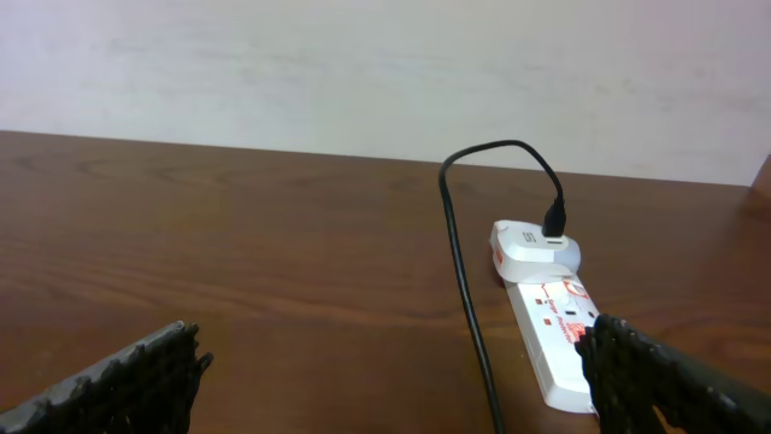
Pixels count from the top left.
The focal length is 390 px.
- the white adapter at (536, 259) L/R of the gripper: Right.
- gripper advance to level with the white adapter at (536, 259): 8.4 in.
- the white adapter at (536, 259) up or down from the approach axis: Down.
